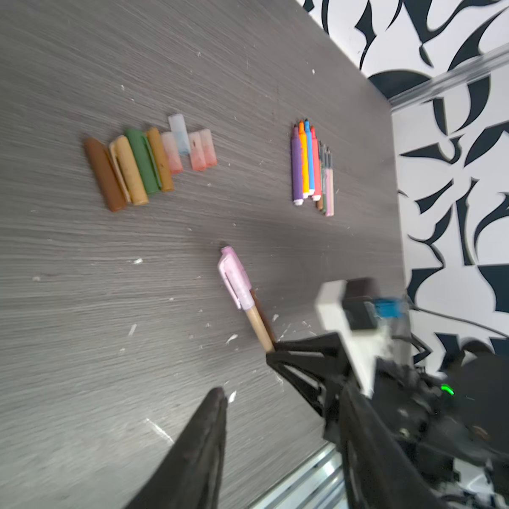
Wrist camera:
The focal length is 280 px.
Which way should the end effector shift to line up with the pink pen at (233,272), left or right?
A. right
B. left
B. left

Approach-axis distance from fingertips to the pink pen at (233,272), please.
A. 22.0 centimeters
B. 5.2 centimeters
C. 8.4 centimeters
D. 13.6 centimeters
A. 22.0 centimeters

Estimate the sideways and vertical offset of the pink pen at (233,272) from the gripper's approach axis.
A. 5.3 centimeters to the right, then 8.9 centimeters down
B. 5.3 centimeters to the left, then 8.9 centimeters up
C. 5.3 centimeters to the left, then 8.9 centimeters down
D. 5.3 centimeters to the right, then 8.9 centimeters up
C. 5.3 centimeters to the left, then 8.9 centimeters down

